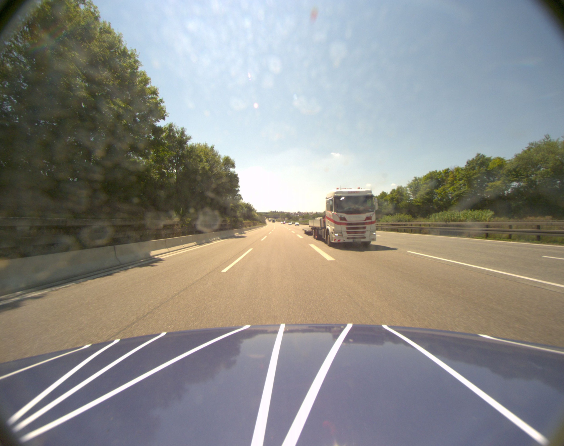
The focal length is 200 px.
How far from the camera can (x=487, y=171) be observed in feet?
124

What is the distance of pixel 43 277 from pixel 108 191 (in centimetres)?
679

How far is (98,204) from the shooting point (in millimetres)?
10704

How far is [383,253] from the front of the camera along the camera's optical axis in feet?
31.9

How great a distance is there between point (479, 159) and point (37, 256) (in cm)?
6009

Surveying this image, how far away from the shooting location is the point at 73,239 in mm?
7383

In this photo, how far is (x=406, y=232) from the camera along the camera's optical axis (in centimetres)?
2273

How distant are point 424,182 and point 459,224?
47.9 meters

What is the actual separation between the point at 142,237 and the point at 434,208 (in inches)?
2454

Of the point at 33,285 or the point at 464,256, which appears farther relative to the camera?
the point at 464,256

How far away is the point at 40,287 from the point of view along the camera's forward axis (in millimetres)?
5479

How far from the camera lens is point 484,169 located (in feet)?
124

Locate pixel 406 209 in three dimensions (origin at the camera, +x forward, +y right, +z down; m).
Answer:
(60.61, 37.75, -4.80)

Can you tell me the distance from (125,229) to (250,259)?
23.8ft

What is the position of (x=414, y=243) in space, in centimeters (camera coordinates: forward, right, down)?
(1315, 874, 120)

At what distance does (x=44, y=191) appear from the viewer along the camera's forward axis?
334 inches

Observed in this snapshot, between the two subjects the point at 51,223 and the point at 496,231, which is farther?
the point at 496,231

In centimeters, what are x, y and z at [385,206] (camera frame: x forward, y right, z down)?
(7148, 3712, -690)

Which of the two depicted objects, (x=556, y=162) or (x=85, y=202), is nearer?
(x=85, y=202)

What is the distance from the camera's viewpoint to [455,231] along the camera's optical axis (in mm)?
15672

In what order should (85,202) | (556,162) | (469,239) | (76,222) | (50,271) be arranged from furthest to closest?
1. (556,162)
2. (469,239)
3. (85,202)
4. (76,222)
5. (50,271)

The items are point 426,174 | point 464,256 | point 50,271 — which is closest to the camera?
point 50,271

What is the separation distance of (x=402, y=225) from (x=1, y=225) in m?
31.0
